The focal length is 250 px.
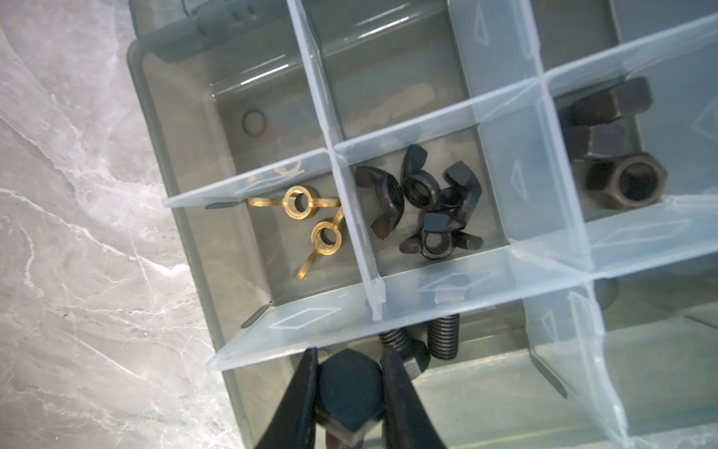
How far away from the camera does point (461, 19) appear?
0.124 m

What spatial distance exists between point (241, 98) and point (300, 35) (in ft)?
0.257

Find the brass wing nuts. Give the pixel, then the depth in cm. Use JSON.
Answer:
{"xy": [289, 210], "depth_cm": 14.1}

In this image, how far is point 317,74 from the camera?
102 millimetres

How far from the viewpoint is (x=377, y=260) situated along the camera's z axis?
0.148m

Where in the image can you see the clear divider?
[279,341]

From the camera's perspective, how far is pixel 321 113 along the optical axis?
92mm

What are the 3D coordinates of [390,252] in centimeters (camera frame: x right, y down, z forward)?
(2.3, 1.8, 14.8)

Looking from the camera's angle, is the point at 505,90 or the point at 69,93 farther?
the point at 69,93

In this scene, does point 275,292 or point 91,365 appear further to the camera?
point 91,365

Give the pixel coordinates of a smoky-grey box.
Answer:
[182,175]

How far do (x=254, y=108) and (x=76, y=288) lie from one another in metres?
0.177

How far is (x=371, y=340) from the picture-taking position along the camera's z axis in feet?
0.507

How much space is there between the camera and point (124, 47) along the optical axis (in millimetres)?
161

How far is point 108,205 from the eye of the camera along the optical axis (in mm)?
171

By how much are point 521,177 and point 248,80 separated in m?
0.153

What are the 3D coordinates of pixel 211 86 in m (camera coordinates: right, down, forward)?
(-0.083, -0.073, 0.149)

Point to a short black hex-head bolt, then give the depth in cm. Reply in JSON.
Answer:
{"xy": [350, 388], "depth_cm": 7.7}

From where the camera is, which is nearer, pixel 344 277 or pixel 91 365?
pixel 344 277

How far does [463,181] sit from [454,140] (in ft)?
0.077

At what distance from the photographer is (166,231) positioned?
16.8cm
